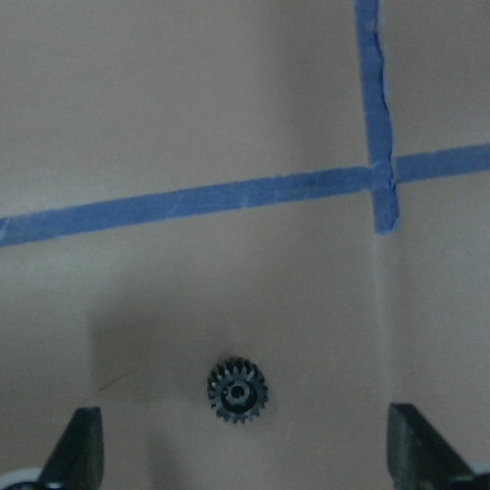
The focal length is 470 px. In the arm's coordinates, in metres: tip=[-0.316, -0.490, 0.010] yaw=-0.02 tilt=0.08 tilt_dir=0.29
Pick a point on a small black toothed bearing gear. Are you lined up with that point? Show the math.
Small black toothed bearing gear: at (237, 388)
Where the gripper would land: (234, 396)
Offset right in the image ≈ 0.001 m
Offset up in the image ≈ 0.002 m
Image right, in the arm's axes = (cos(yaw), sin(yaw)) = (cos(-0.02), sin(-0.02)) = (1.000, -0.020)
Image up, in the arm's axes = (-sin(yaw), cos(yaw)) = (0.020, 1.000)
Move = offset right × image right + offset up × image up = 0.001 × (1.000, -0.020) + 0.002 × (0.020, 1.000) = (0.001, 0.002) m
Goal = tip + move = (-0.316, -0.490) + (0.001, 0.002) = (-0.315, -0.488) m
Length of the move = √(0.001² + 0.002²) = 0.002 m
Lined up (within 0.02 m)? 0.002 < 0.02, so yes
